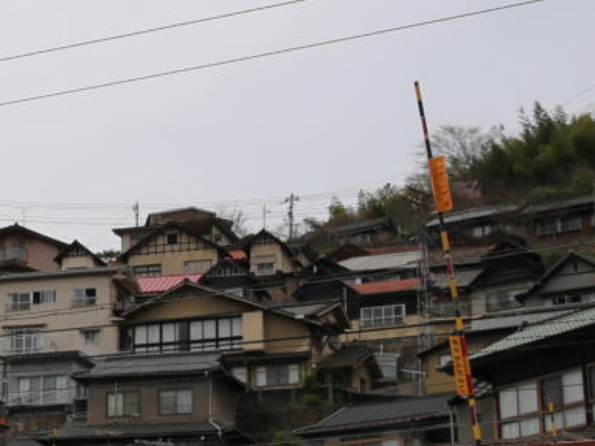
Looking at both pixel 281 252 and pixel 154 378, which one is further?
pixel 281 252

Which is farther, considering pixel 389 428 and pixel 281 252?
pixel 281 252

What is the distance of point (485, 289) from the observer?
66.2m

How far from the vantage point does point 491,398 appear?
39229 mm

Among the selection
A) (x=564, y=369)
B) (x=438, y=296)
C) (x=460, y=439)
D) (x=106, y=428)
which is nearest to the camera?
(x=564, y=369)

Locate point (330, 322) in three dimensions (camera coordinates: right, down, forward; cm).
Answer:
(178, 546, 6712)

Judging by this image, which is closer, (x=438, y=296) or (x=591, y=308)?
(x=591, y=308)

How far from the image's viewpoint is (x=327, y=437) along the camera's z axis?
160ft

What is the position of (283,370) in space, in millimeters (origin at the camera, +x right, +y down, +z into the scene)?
(-696, 7337, 60722)

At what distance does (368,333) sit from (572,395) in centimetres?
3254

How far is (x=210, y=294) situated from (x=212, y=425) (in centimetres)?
1010

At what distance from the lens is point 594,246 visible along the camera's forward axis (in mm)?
73691

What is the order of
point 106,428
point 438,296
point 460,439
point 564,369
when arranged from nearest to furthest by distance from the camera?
1. point 564,369
2. point 460,439
3. point 106,428
4. point 438,296

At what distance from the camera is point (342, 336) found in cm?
6817

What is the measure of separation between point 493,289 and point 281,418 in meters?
14.8

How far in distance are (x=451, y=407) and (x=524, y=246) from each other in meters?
26.5

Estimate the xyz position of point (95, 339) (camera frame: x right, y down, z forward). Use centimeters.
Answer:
(-1127, 652, 6821)

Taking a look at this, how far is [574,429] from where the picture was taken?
3493 cm

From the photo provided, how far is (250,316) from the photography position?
63.1 meters

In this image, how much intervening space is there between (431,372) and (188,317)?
13.1 meters

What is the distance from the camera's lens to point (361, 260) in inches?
3097

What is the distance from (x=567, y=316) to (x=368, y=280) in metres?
36.1

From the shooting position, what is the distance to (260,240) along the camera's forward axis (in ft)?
261
